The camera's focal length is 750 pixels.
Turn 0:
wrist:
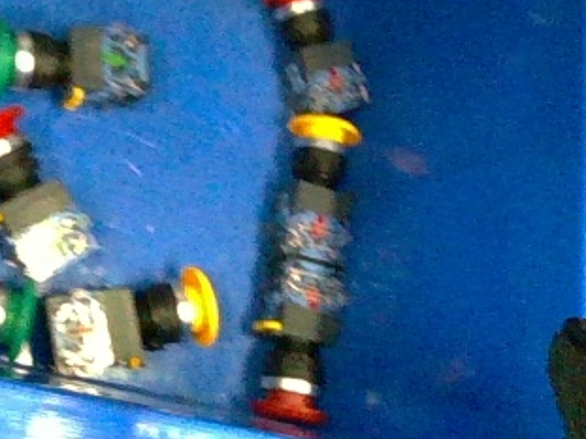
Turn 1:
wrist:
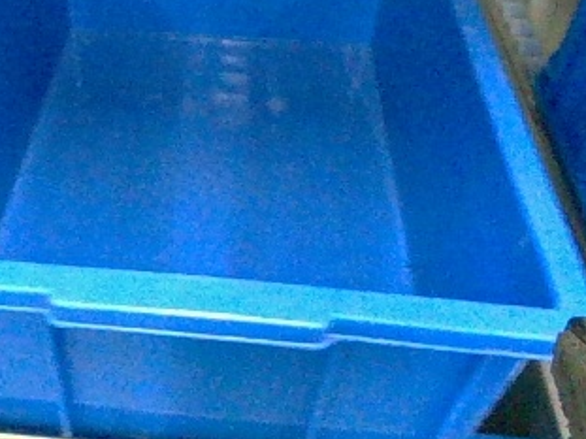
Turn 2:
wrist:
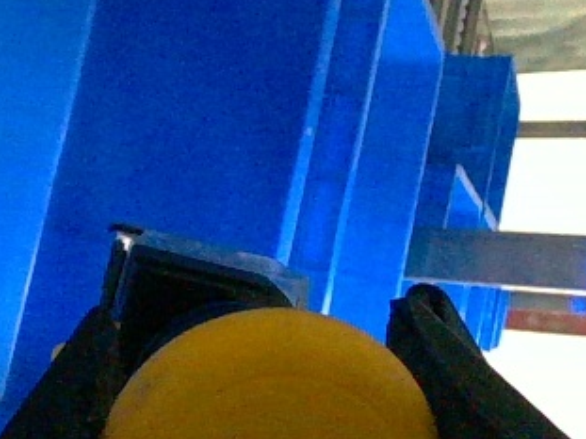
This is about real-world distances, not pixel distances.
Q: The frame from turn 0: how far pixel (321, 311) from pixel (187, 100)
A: Around 121 mm
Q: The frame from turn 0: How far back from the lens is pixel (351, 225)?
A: Around 381 mm
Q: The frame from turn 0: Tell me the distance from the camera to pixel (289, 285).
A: Around 355 mm
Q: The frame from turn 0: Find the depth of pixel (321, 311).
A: Around 356 mm
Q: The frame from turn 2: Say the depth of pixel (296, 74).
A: Around 459 mm
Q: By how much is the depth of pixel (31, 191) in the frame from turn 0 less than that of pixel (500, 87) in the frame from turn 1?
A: 182 mm
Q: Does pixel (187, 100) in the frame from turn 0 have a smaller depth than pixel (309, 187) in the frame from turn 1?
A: Yes
